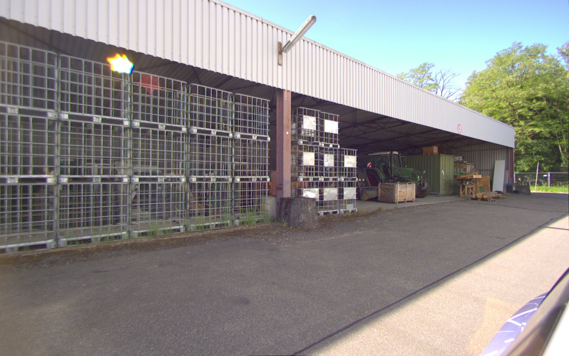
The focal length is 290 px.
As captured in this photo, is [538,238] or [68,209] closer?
[68,209]

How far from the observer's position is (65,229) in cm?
648

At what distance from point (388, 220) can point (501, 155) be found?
79.5 ft

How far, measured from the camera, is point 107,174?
22.0 feet

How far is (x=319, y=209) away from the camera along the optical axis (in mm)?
10149

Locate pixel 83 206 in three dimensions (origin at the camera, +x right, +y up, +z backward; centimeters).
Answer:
(-378, -58, -564)

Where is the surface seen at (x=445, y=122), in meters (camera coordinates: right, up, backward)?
(9.07, 2.77, -16.21)

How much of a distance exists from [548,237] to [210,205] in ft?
28.5

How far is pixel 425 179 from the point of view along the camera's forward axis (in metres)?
18.2

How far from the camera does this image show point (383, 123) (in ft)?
71.3

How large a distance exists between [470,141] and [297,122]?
2622cm

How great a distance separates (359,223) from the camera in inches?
341

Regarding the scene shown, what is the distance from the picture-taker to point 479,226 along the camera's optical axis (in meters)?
8.27

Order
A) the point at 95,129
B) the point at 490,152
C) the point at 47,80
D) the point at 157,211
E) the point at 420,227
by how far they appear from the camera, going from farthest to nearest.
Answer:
the point at 490,152 > the point at 420,227 > the point at 157,211 > the point at 95,129 > the point at 47,80

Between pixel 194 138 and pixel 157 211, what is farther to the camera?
pixel 194 138

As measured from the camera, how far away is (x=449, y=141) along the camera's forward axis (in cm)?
3004

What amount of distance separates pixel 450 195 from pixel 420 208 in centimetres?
937

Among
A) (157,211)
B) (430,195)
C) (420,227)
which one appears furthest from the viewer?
(430,195)

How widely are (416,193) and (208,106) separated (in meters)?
13.8

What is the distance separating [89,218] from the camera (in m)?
6.81

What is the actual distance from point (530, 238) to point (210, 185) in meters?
8.30

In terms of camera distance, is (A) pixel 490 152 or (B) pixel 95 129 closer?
(B) pixel 95 129

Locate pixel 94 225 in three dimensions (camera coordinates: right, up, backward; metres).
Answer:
(-4.35, -1.15, -6.89)
